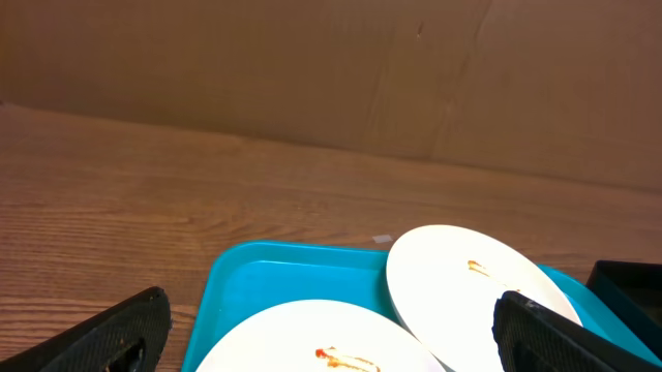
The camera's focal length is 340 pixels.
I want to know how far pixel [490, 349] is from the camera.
Estimated at 29.5cm.
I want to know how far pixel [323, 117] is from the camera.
Estimated at 60.0cm.
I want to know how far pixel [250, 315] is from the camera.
Estimated at 28.4cm.
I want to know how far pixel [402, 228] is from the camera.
Estimated at 44.4cm.
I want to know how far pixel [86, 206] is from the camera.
Estimated at 36.4cm.
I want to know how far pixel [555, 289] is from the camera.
Estimated at 34.1cm.
